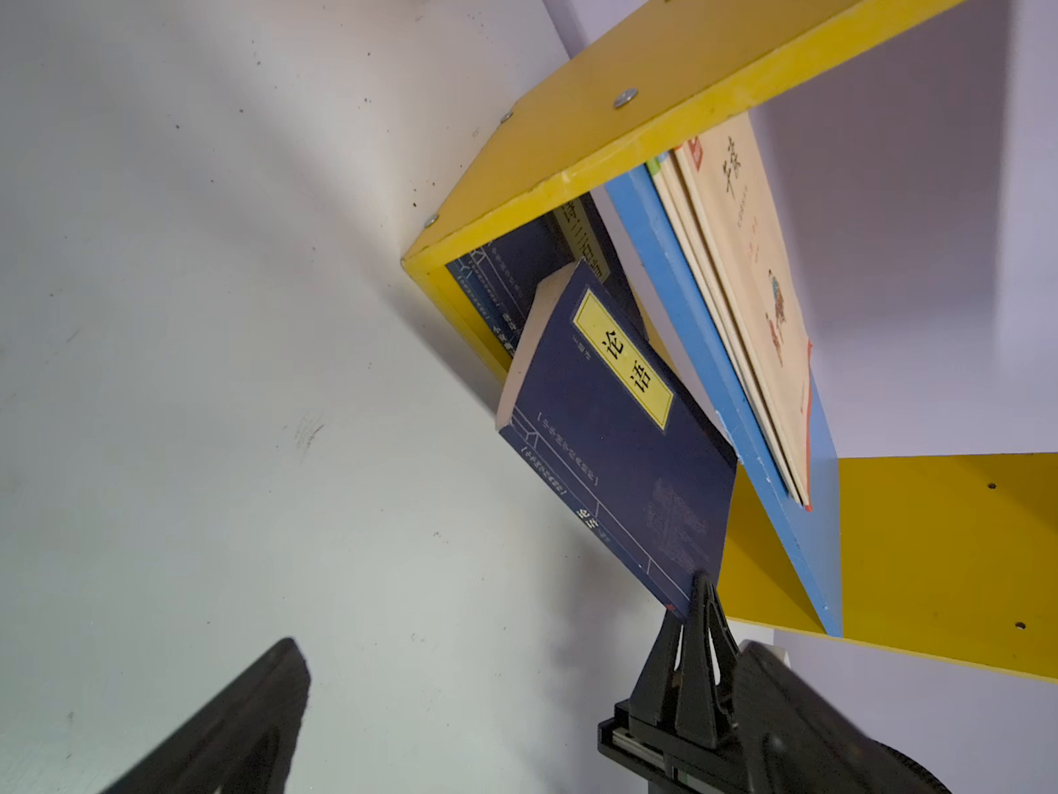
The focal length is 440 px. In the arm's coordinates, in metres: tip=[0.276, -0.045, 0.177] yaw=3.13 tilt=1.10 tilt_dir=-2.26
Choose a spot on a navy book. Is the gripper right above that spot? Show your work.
Navy book: at (598, 415)
Going straight down, the gripper lands at: (241, 608)
Error right in the picture ≈ 0.122 m
Error up in the picture ≈ 0.086 m
Picture right, in the arm's axes = (cos(yaw), sin(yaw)) = (cos(3.13), sin(3.13)) = (-1.000, 0.012)
Picture up, in the arm's axes = (-sin(yaw), cos(yaw)) = (-0.012, -1.000)
Move = error right × picture right + error up × picture up = 0.122 × (-1.000, 0.012) + 0.086 × (-0.012, -1.000) = (-0.123, -0.085) m
New position = tip + move = (0.276, -0.045) + (-0.123, -0.085) = (0.153, -0.130) m
Length of the move = √((-0.123)² + (-0.085)²) = 0.150 m
Lined up (within 0.02 m)? 0.150 ≥ 0.02, so no
